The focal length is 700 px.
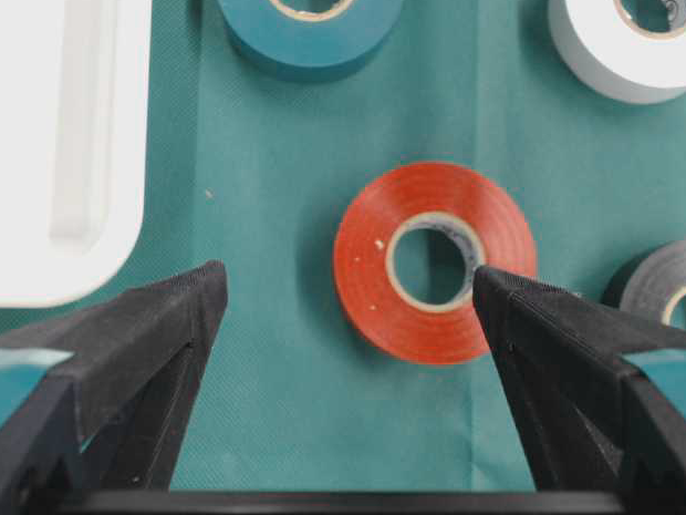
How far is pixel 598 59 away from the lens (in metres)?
0.275

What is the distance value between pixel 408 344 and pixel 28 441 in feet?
0.587

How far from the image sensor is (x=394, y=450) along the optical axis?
0.264 meters

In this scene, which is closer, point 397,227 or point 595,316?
point 595,316

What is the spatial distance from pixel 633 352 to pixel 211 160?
0.201 metres

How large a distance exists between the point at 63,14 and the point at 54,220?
8.2cm

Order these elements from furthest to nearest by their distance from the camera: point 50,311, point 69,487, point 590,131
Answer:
point 590,131 → point 50,311 → point 69,487

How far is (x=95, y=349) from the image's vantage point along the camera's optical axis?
105mm

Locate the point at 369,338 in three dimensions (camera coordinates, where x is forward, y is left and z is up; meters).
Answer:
(0.252, -0.009, -0.029)

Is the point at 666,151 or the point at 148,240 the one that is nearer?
the point at 148,240

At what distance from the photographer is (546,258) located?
0.921 feet

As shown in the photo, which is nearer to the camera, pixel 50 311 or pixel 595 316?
pixel 595 316

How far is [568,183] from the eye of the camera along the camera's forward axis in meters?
0.286

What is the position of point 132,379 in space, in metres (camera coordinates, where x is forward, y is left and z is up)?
(0.111, 0.033, -0.019)

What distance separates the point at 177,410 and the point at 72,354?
3.8 centimetres

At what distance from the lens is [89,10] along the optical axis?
273 millimetres

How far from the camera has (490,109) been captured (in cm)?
28.7

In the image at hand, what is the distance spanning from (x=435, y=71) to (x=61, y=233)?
0.159 meters

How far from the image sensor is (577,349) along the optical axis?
0.357 ft

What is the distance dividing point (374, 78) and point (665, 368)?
210 millimetres

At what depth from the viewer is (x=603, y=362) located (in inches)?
3.95

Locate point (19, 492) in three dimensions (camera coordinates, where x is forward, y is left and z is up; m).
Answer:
(0.081, 0.038, -0.027)

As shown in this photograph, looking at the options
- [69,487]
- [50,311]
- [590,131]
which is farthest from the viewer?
[590,131]
